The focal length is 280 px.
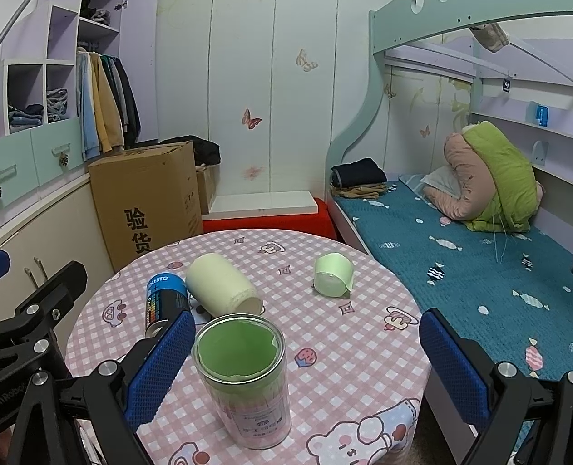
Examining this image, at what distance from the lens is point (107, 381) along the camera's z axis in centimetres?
6.1

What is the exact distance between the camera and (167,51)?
137.9cm

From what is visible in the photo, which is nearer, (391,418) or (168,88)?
(391,418)

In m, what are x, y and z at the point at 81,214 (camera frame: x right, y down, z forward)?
(-0.894, -0.078, 0.977)

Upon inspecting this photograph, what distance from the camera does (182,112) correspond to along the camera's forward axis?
1.578m

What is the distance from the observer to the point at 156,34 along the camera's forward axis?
1.311m

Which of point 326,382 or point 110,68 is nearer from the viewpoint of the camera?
point 326,382

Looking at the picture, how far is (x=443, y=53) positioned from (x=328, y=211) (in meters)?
1.235

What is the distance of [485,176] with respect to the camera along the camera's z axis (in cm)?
115.4

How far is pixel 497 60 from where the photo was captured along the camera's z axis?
1240 mm

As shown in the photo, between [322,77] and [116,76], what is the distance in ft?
4.094

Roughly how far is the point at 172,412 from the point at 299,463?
14.8 centimetres

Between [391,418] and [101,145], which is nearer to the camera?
[391,418]

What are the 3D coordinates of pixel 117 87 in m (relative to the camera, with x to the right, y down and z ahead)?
(-0.957, -0.800, 1.203)

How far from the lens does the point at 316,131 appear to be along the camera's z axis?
5.644 feet

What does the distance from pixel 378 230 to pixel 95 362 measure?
1.206 meters

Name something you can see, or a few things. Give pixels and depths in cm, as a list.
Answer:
- small green cup (334, 275): 40.9 cm
- bunk bed (487, 251): 103.3 cm
- round table (364, 372): 29.7 cm

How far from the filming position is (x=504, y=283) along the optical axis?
82.1 centimetres
